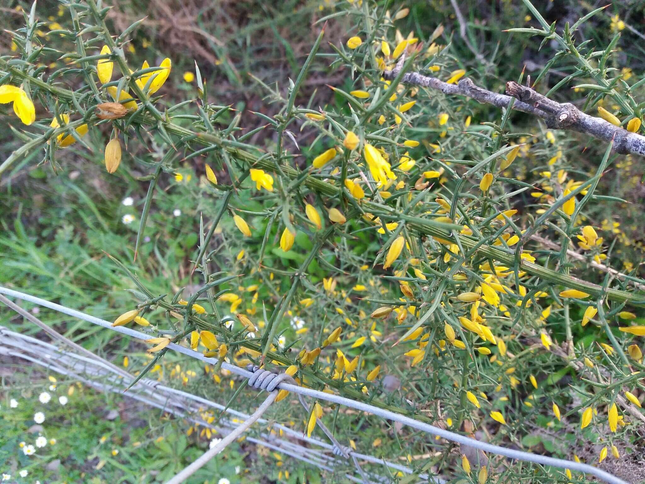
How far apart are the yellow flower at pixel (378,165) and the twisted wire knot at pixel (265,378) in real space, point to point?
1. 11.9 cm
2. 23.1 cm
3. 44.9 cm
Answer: 1.
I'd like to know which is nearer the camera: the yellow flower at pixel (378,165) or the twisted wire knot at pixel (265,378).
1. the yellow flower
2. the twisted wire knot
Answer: 1.
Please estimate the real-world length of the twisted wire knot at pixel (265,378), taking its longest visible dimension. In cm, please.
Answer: 2.0 cm
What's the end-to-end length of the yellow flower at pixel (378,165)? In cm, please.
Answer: 1.7 cm
